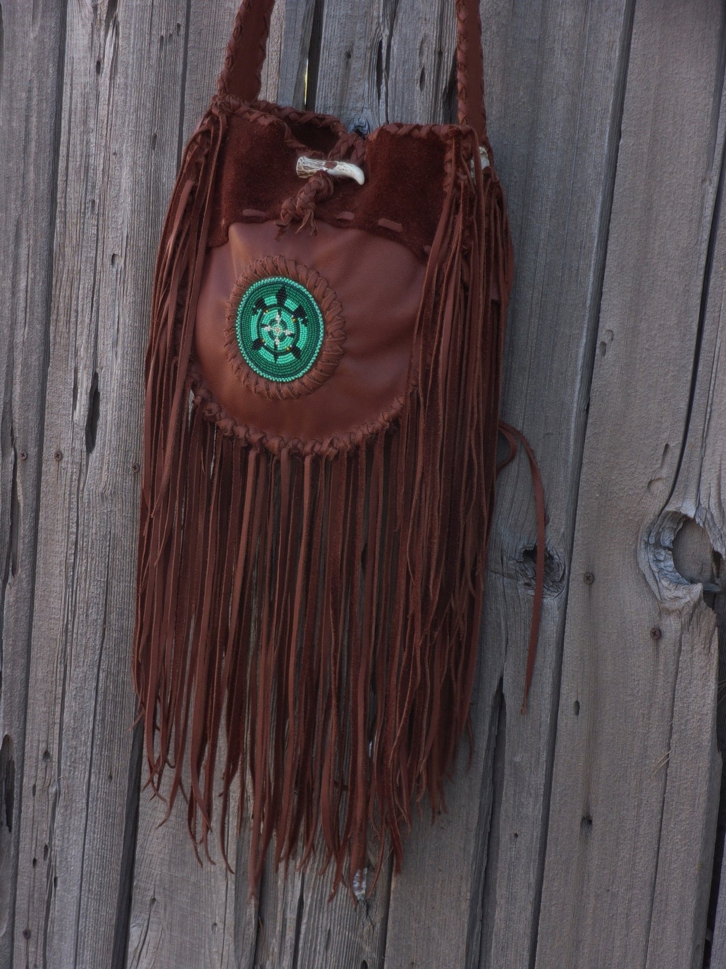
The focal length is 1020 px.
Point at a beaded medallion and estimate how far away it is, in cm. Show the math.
Location: (279, 329)
Edges: (272, 276), (287, 382)
Apparent span = sqrt((287 - 272)**2 + (382 - 276)**2) = 107 px
Actual span ~ 7.5 cm
Depth = focal length * actual span / apparent span = 1020 * 7.5 / 107 = 71.5 cm
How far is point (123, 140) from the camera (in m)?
0.88
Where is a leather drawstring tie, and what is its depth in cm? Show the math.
Location: (540, 545)
Edges: (520, 432), (526, 711)
Apparent span = sqrt((526 - 520)**2 + (711 - 432)**2) = 279 px
Actual span ~ 21.3 cm
Depth = focal length * actual span / apparent span = 1020 * 21.3 / 279 = 77.9 cm
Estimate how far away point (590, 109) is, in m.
0.76
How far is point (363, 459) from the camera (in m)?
0.73
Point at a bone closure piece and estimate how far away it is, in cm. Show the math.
Location: (330, 168)
Edges: (296, 165), (365, 176)
Apparent span = sqrt((365 - 296)**2 + (176 - 165)**2) = 70 px
Actual span ~ 4.8 cm
Depth = focal length * actual span / apparent span = 1020 * 4.8 / 70 = 69.9 cm
